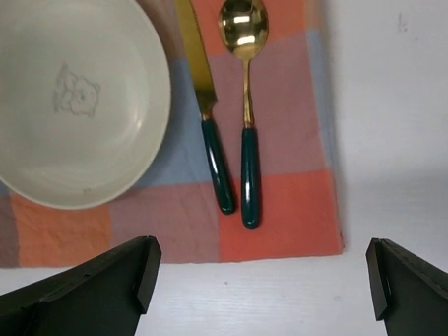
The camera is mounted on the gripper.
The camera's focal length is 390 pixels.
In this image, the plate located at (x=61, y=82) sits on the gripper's left.
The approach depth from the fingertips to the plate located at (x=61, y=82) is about 21 cm.
